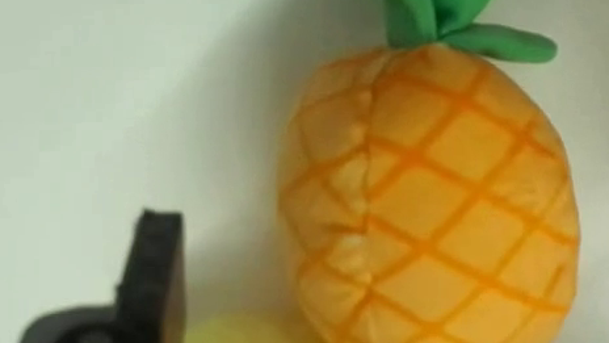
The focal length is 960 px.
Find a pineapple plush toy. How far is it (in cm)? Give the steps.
Position in the image: (427, 203)
Edges: (286, 134), (530, 101)
Size in the image = sqrt((530 - 286)^2 + (134 - 101)^2) = 246 px
Actual size ≈ 6.6 cm
Depth = focal length * actual size / size in the image = 960 * 6.6 / 246 = 25.8 cm
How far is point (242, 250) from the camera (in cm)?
33.2
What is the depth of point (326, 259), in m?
0.255
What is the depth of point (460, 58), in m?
0.257
